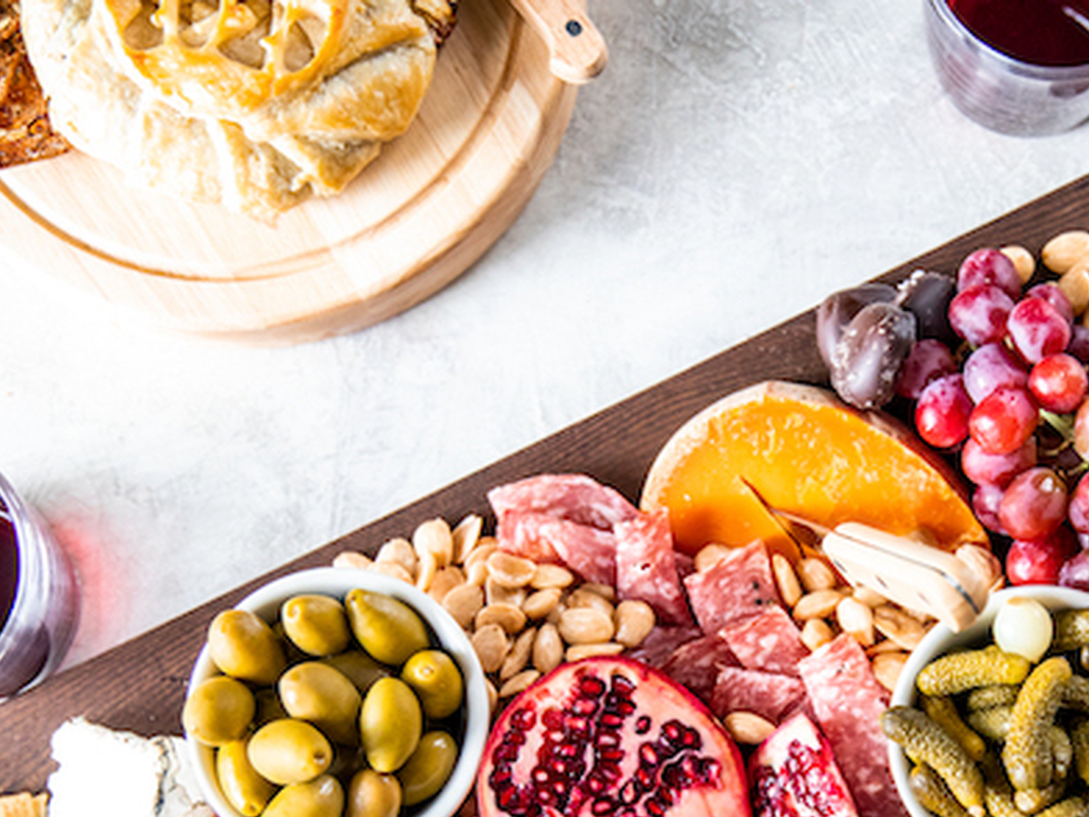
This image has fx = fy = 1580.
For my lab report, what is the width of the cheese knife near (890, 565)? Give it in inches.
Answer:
The true width of the cheese knife near (890, 565) is 0.7 inches.
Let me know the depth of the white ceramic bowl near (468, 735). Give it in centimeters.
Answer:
The white ceramic bowl near (468, 735) sits 52.0 centimeters from the camera.
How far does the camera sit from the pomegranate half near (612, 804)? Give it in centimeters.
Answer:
The camera sees the pomegranate half near (612, 804) at a depth of 53.3 centimeters.
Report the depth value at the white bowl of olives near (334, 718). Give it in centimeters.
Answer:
Seen from the camera, the white bowl of olives near (334, 718) lies at a depth of 49.3 centimeters.
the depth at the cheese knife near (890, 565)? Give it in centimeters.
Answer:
The distance from the camera to the cheese knife near (890, 565) is 51.7 centimeters.
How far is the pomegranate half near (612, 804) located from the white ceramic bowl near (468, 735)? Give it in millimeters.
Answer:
Measured point to point, the pomegranate half near (612, 804) and the white ceramic bowl near (468, 735) are 54 millimeters apart.
